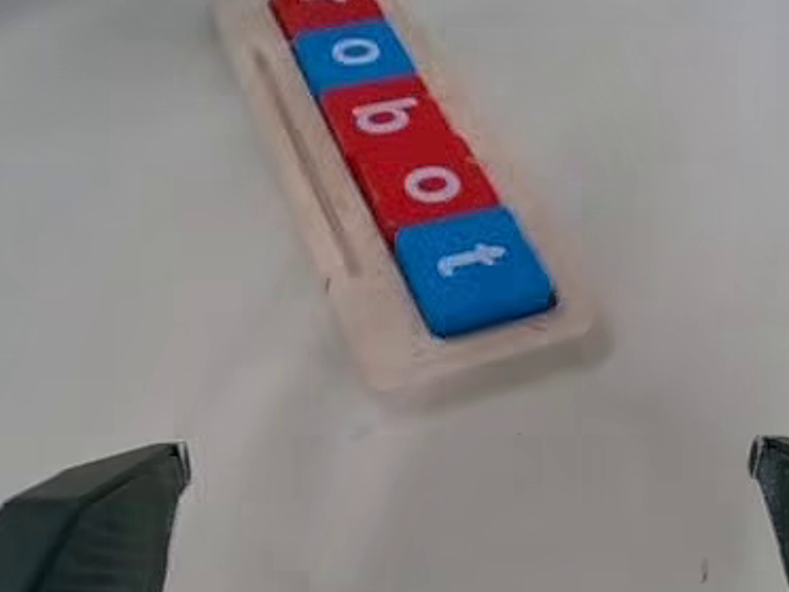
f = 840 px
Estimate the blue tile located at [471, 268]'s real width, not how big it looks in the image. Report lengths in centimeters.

3.0cm

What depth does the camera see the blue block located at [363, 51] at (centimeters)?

24.3cm

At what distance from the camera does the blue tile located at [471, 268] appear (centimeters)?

19.4cm

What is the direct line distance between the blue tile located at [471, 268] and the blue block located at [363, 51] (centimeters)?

9.1cm

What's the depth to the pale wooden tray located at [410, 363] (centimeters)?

18.5cm

